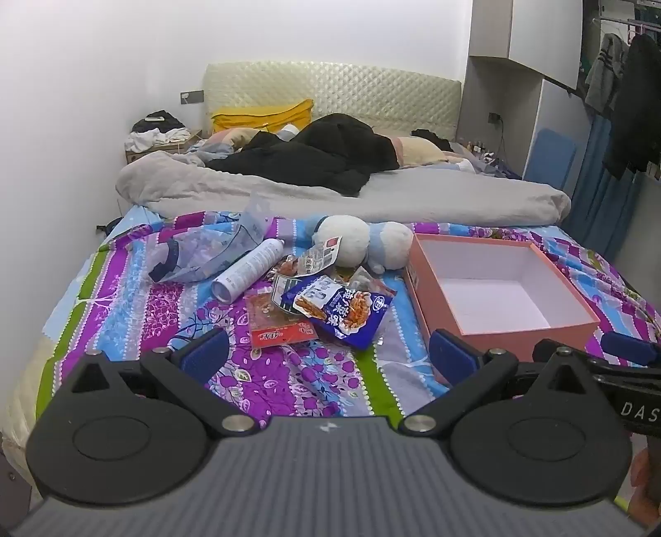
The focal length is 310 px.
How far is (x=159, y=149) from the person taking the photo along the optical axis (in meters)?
1.548

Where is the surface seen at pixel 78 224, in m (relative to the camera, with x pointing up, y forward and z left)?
(0.169, 1.097, 1.195)

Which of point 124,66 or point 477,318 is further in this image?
point 124,66

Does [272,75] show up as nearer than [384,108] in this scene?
Yes

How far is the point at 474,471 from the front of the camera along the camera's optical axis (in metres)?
0.041

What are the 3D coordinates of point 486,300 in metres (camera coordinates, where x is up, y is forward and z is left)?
(-0.095, 0.650, -0.363)

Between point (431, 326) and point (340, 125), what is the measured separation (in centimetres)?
88.5

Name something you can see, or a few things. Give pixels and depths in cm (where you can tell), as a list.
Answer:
- clear plastic bag [198, 252]
- red packet [277, 328]: 51.7 cm
- white spray can [250, 269]: 63.0 cm
- white-and-blue plush toy [359, 244]: 68.3 cm
- grey duvet [330, 193]: 94.3 cm
- blue packet [345, 310]: 53.9 cm

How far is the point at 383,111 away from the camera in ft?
6.373

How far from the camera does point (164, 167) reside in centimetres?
93.4

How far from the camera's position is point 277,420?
6.0cm

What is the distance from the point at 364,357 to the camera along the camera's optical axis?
20.00 inches

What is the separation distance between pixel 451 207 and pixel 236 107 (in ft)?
5.120

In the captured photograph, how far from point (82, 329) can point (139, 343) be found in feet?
0.519

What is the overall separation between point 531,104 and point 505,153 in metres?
0.482

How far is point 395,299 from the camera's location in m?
0.640

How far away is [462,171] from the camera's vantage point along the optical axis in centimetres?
132.1

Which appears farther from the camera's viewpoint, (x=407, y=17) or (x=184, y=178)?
(x=407, y=17)
